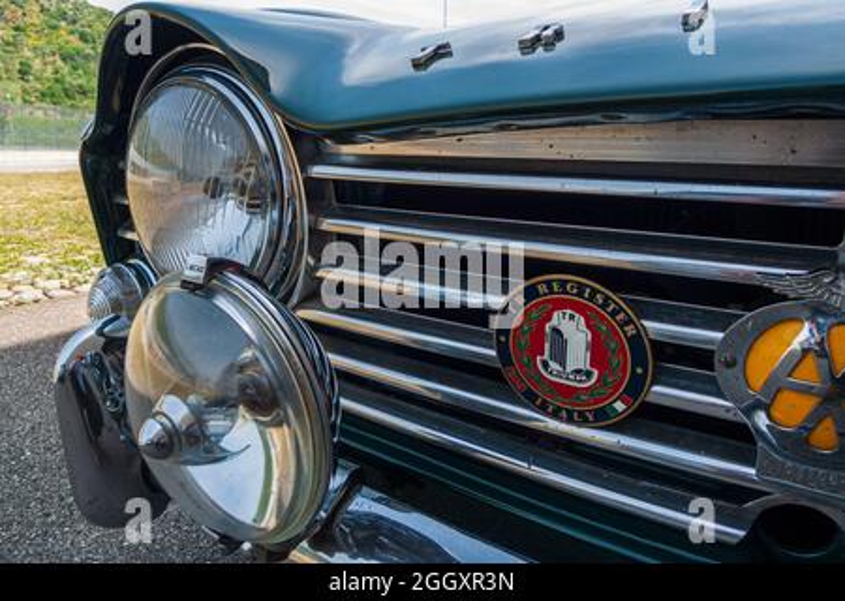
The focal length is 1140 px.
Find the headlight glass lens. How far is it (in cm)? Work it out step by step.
Pixel: (203, 177)
Edges: (179, 76), (222, 256)
Span in the image = sqrt((222 - 179)^2 + (256 - 76)^2) = 185 px
Actual span: about 14.3 cm
Depth = focal length * actual span / span in the image = 1140 * 14.3 / 185 = 88.1 cm
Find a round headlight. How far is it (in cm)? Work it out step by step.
Pixel: (233, 408)
Edges: (177, 275), (290, 543)
Span in the image = sqrt((290 - 177)^2 + (543 - 275)^2) = 291 px
Actual span: about 19.6 cm
Depth = focal length * actual span / span in the image = 1140 * 19.6 / 291 = 76.8 cm
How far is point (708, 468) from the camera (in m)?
0.728
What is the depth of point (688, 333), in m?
0.711
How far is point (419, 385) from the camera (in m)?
0.850
